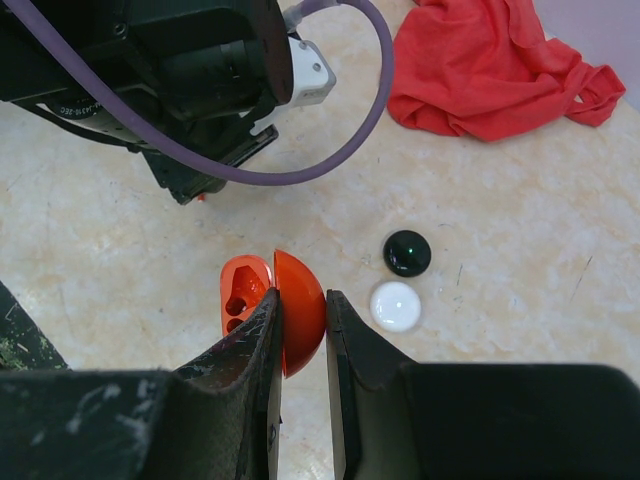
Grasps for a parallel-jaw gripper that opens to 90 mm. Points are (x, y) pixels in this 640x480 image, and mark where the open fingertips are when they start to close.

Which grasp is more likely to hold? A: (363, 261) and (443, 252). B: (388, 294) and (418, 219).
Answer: A

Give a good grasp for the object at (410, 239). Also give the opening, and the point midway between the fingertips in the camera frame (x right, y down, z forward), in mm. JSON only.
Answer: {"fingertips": [[382, 229], [426, 282]], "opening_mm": 70, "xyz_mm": [87, 13, 404]}

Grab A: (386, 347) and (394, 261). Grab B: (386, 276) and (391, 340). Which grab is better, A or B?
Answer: B

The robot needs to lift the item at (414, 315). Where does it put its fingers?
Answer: [[376, 276], [408, 341]]

